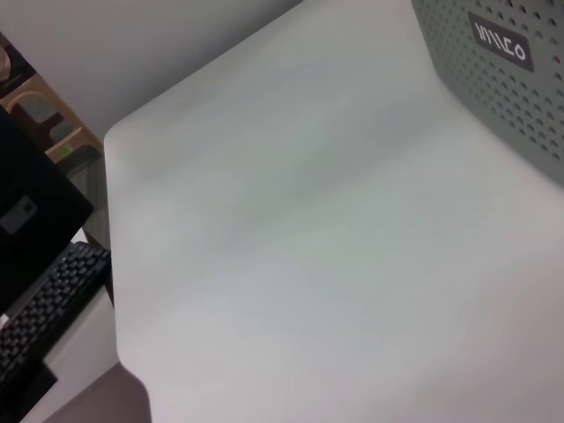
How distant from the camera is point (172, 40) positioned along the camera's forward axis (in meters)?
0.699

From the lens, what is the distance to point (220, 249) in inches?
17.67

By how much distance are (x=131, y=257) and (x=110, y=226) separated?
6.8cm

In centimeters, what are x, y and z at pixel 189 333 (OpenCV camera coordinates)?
(-7.4, 9.0, 40.4)

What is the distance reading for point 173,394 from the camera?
374mm

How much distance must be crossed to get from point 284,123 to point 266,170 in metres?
0.062

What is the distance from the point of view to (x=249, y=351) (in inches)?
14.45

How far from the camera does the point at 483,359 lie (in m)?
0.290

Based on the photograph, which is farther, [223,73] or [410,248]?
[223,73]

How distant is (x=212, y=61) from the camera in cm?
69.0

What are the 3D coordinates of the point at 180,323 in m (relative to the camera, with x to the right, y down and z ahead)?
(-0.083, 0.085, 0.415)

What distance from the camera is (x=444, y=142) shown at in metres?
0.408

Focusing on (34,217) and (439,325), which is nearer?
(439,325)

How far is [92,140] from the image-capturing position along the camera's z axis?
233.5 centimetres

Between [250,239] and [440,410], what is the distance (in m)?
0.209

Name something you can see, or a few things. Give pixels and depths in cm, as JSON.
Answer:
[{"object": "keyboard", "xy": [35, 308], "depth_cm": 82.9}]

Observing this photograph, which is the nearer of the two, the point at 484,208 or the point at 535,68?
the point at 535,68

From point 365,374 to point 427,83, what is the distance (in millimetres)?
262
